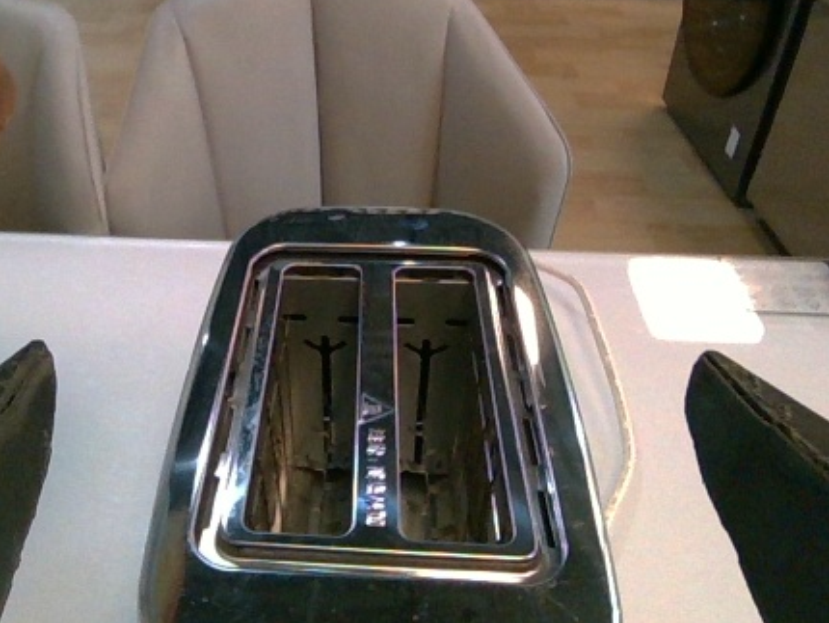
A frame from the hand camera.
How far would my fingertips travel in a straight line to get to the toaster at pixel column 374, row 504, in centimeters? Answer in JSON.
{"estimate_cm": 17.5}

